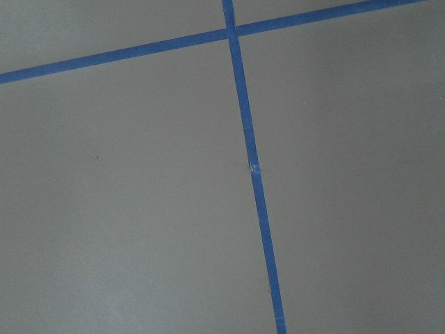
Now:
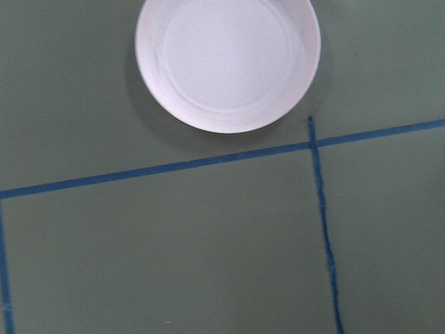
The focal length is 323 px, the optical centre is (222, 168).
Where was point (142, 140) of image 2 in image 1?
out of view
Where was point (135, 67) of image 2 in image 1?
out of view
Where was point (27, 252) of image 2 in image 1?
[255, 107]
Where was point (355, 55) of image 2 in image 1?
out of view
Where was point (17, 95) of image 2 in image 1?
out of view
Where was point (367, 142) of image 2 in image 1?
out of view
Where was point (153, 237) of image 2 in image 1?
[414, 89]
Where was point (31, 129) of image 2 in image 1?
out of view
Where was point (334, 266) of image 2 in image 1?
out of view
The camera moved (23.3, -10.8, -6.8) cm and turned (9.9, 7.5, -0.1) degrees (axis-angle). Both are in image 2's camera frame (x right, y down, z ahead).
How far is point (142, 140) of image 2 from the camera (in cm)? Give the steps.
Match in image 1: out of view, so can't triangulate
Depth by eye ≈ 41.7 cm
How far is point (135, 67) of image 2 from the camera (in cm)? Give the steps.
Match in image 1: out of view, so can't triangulate
Depth by eye ≈ 42.0 cm
